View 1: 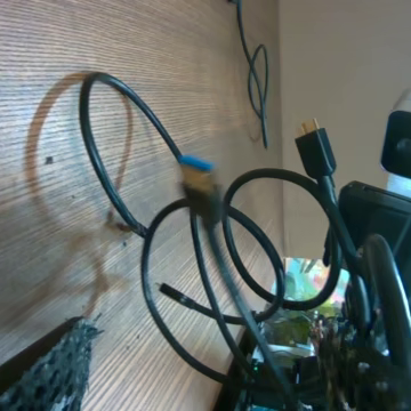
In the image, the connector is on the right.
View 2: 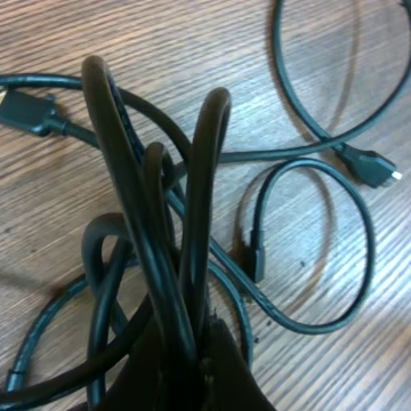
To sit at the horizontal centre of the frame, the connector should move left.
